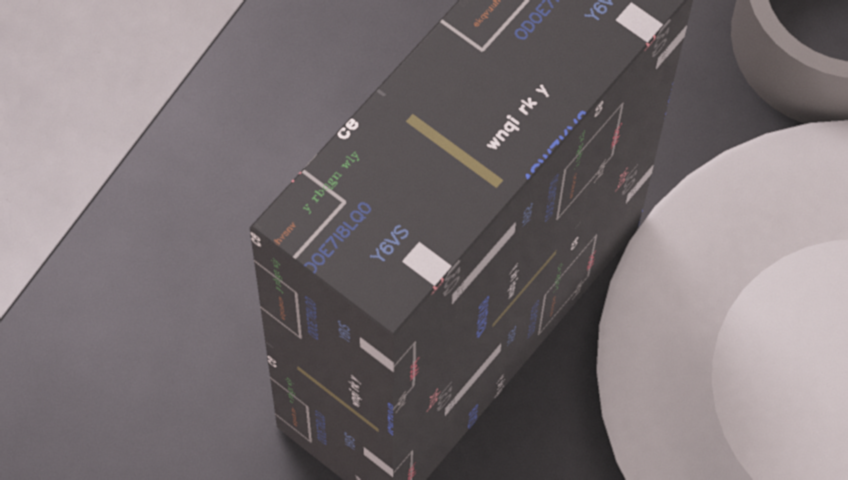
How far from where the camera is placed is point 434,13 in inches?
40.67

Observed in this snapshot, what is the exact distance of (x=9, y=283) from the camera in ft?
5.708

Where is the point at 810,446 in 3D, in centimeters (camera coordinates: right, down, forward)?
(15.6, 8.3, 95.2)

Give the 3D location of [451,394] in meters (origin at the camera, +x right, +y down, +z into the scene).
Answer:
(0.010, 0.058, 0.886)

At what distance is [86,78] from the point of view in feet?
5.932

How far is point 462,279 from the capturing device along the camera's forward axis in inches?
30.92

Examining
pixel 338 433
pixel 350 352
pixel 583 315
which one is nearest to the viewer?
pixel 350 352

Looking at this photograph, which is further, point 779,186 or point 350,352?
point 779,186

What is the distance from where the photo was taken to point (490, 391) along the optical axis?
3.101 ft

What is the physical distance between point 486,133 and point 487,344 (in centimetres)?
12.5

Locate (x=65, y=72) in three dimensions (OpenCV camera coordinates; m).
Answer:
(-0.275, -0.129, 1.810)

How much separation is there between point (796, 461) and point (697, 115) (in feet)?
0.527

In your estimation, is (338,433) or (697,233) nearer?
(338,433)

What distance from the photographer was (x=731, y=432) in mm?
954

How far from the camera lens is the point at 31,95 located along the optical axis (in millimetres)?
1802

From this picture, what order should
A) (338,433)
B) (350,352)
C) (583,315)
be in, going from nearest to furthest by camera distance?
1. (350,352)
2. (338,433)
3. (583,315)

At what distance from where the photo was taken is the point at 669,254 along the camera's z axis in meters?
0.973

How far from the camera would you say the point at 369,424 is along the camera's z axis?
2.808 feet

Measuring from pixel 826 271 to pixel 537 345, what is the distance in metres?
0.126

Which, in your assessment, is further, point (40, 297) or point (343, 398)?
point (40, 297)

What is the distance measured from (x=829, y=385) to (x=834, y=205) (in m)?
0.079

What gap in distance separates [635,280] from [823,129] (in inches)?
4.19

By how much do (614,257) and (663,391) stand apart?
6.7 centimetres
